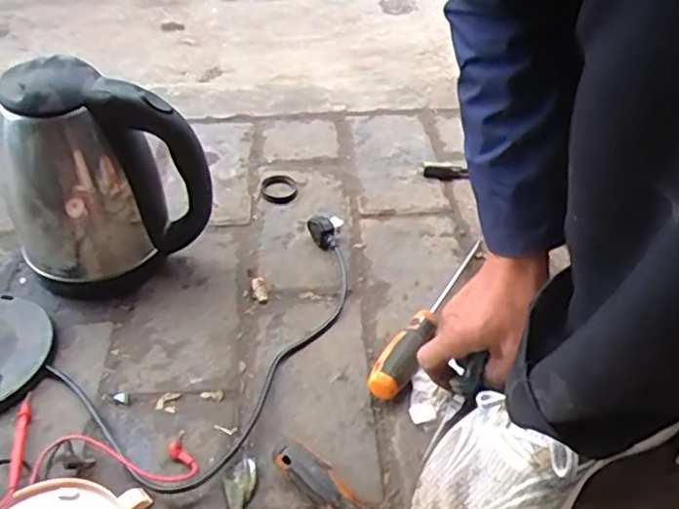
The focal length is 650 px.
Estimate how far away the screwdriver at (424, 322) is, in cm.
64.9
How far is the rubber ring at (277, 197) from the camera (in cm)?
82.1
